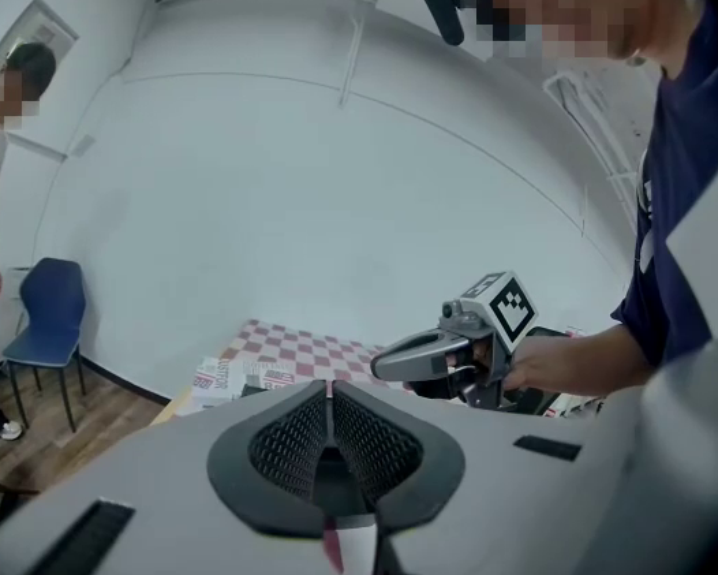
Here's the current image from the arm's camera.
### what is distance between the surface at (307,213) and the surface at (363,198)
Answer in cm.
30.3

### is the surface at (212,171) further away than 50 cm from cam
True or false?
true

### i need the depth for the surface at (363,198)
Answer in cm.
102.3

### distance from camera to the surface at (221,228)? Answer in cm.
86.4

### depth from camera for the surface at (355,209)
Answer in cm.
102.1

